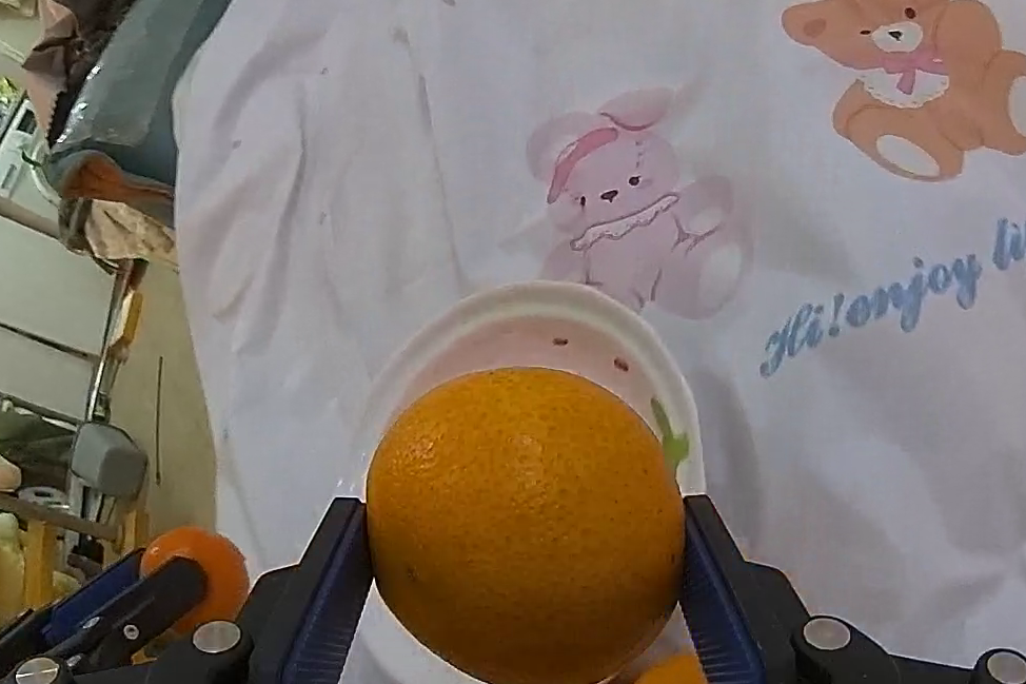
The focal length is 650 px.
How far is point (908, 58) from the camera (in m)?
0.235
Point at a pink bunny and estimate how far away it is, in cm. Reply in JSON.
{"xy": [643, 235], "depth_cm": 30.0}
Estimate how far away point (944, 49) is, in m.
0.224
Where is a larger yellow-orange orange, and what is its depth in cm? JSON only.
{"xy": [520, 497], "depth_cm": 9.5}
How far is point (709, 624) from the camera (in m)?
0.089
